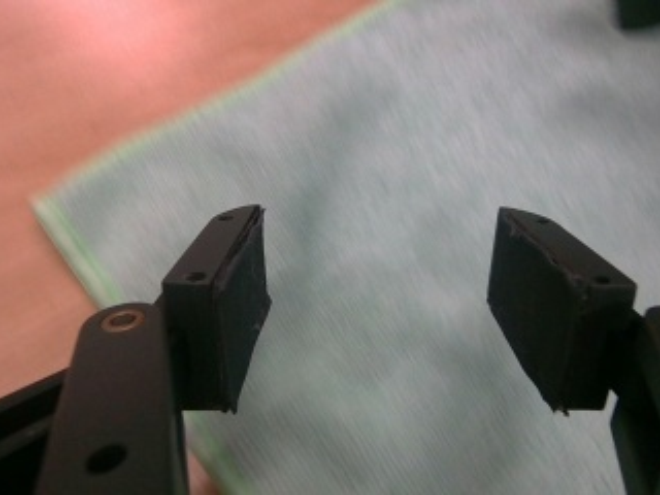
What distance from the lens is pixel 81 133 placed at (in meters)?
0.149

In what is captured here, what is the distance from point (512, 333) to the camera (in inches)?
3.56

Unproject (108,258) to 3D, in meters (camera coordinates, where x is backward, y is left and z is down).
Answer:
(-0.130, 0.063, 0.003)

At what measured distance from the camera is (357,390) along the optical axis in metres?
0.118

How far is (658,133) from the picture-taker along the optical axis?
16.3 centimetres

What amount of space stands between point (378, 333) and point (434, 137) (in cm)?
7.4

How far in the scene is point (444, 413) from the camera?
4.57 inches

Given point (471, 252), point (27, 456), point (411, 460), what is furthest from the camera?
point (471, 252)

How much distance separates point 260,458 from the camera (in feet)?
0.359

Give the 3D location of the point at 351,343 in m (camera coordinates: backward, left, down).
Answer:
(-0.123, -0.006, 0.026)

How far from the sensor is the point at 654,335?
6.4 cm

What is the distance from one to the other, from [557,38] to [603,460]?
0.162 meters

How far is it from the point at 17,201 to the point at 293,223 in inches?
3.25

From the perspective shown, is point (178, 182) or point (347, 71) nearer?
point (178, 182)

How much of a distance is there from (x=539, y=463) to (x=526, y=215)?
0.065 m

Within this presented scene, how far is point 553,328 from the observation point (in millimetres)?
76

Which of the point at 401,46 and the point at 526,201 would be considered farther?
the point at 401,46

